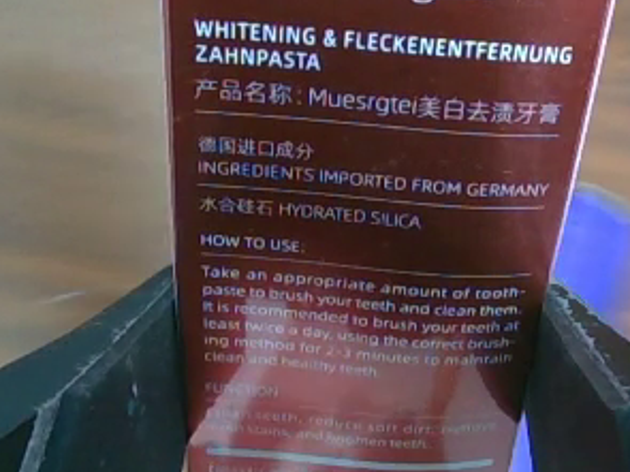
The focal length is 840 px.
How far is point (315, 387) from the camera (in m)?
0.128
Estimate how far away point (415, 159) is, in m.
0.111
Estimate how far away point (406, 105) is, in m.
0.107
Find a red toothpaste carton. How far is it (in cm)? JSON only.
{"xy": [389, 1], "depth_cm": 10.0}
